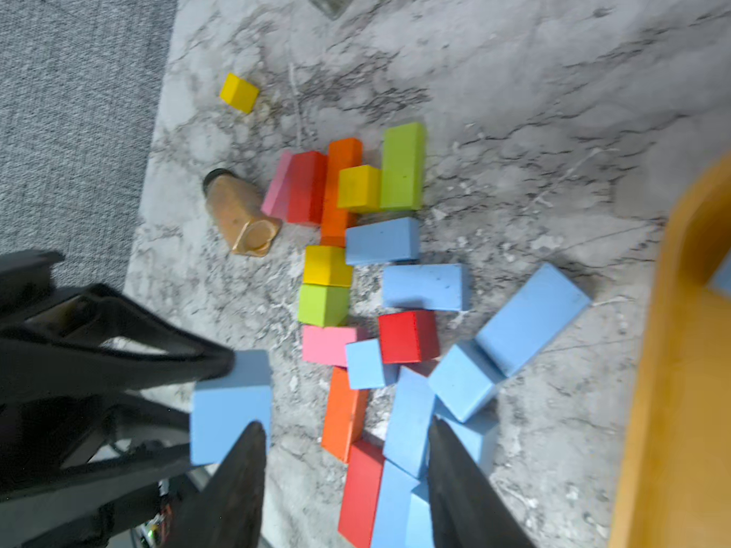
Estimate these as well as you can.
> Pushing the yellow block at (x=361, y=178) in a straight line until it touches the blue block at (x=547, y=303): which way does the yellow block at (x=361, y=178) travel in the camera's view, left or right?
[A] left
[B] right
B
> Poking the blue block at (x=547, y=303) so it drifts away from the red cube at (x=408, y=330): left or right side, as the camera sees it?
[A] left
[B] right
A
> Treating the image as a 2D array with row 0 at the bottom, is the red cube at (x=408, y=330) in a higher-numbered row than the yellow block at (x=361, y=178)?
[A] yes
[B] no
B
